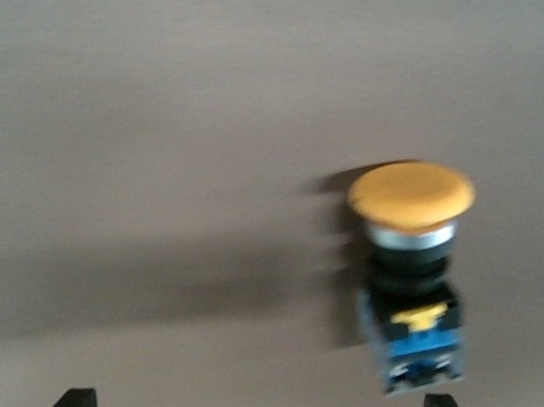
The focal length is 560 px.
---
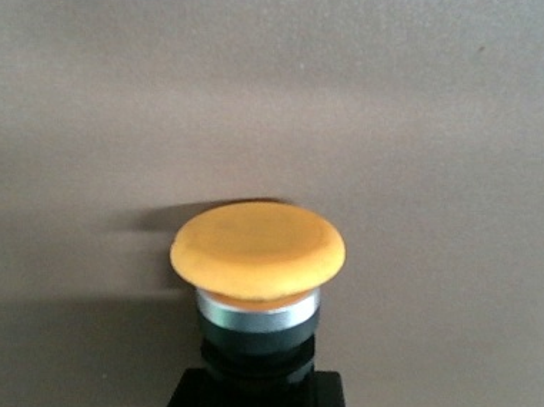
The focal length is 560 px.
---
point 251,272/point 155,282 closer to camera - Point 251,272
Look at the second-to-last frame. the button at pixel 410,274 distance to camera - 19 cm
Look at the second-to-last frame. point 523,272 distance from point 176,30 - 17 cm
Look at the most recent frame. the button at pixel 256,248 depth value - 12 cm
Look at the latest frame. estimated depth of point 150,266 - 14 cm
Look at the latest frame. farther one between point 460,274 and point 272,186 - Point 460,274
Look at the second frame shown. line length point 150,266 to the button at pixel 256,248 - 4 cm
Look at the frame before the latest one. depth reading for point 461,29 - 18 cm
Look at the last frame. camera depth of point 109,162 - 13 cm
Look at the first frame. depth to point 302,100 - 18 cm
